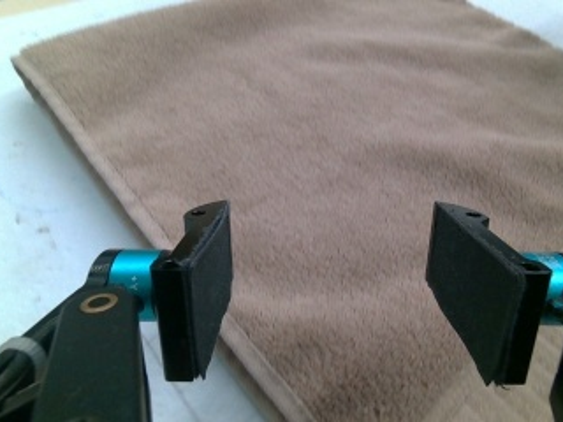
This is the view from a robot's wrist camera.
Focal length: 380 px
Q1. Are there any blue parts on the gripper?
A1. Yes, there are.

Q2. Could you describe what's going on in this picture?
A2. A brown, fuzzy cloth with a stitched edge lies spread out on a pale surface. Two black gripper fingers reach in from the left and right sides, with bright blue cylindrical parts behind them. Nothing is being held between the fingers.

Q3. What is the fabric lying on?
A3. The fabric is lying on a pale, whitish surface.

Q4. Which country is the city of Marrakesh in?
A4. Marrakesh is in Morocco.

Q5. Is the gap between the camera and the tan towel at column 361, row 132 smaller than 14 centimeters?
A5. no

